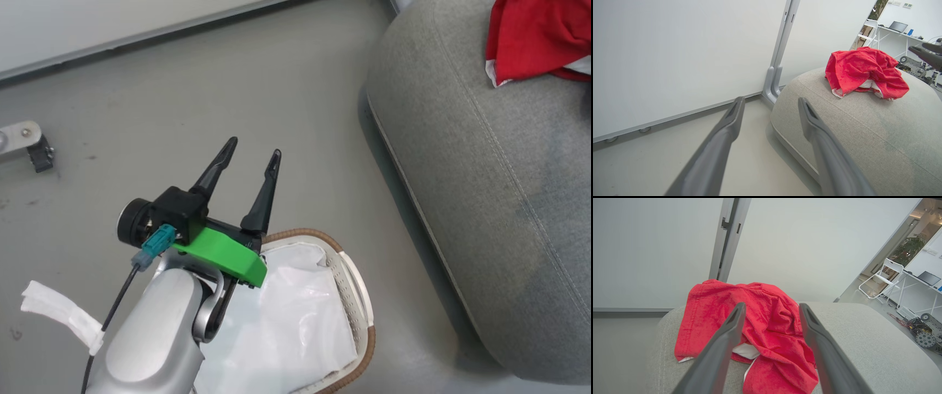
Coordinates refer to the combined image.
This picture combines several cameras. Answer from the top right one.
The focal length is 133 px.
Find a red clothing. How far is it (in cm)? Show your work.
Location: (865, 70)
Endpoints: (866, 91), (868, 46)
Span in pixels = sqrt((868 - 866)^2 + (91 - 46)^2) = 45 px
Physical span: about 13.7 cm
Distance = focal length * physical span / span in pixels = 133 * 13.7 / 45 = 40.5 cm
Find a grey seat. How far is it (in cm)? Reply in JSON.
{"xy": [865, 130], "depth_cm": 32.9}
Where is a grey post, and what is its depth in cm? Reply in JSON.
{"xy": [781, 55], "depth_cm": 73.3}
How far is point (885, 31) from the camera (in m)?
3.03
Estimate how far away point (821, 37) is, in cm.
88.3
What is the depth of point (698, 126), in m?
0.60
